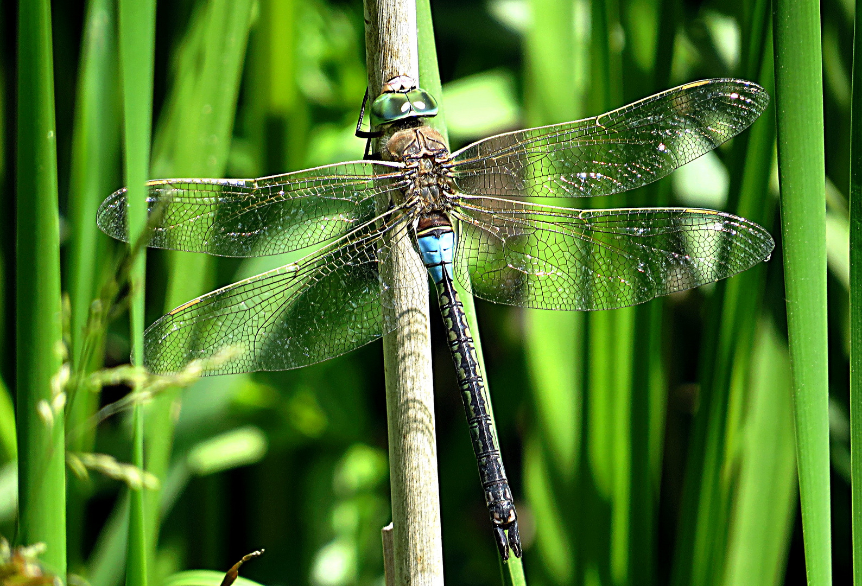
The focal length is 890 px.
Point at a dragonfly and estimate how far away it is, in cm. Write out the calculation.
Location: (449, 236)
Edge pixels: (149, 329), (759, 225)
Span in the image = sqrt((759 - 149)^2 + (329 - 225)^2) = 619 px
True span ≈ 8.9 cm
Depth = focal length * true span / span in the image = 890 * 8.9 / 619 = 12.8 cm
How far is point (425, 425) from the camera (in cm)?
10.2
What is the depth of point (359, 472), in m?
0.179
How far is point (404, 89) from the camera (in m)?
0.105
